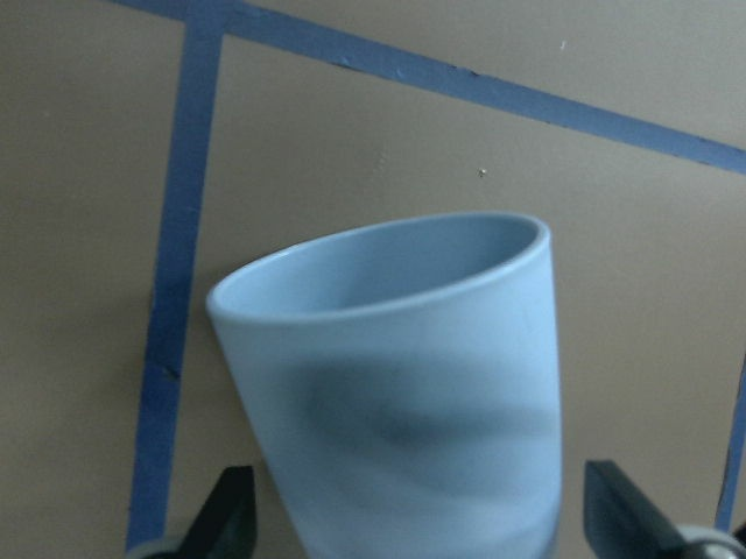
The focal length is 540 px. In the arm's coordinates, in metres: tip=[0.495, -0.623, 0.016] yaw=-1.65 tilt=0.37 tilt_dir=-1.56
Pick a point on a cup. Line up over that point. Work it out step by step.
Cup: at (408, 395)
Spot straight below the gripper: (416, 478)
Gap right in the picture ≈ -0.013 m
Gap up in the picture ≈ 0.033 m
Picture right, in the arm's axes = (cos(yaw), sin(yaw)) = (cos(-1.65), sin(-1.65)) = (-0.079, -0.997)
Picture up, in the arm's axes = (-sin(yaw), cos(yaw)) = (0.997, -0.079)
Move = gap right × picture right + gap up × picture up = -0.013 × (-0.079, -0.997) + 0.033 × (0.997, -0.079) = (0.034, 0.010) m
Goal = tip + move = (0.495, -0.623) + (0.034, 0.010) = (0.529, -0.613) m
Length of the move = √(0.034² + 0.010²) = 0.035 m
Already lined up (within 0.02 m)? 0.035 ≥ 0.02, so no
